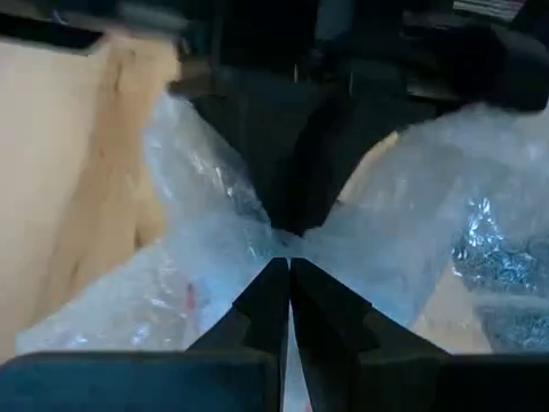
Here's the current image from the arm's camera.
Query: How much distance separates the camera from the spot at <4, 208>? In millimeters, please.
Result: about 242 mm
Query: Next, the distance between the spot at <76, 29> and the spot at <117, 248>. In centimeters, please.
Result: about 18.6 cm
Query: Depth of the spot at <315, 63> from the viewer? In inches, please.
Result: about 4.4 in
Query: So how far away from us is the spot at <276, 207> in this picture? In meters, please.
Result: about 0.135 m
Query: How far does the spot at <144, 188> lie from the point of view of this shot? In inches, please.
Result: about 11.0 in
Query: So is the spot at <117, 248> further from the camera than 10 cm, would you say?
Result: yep
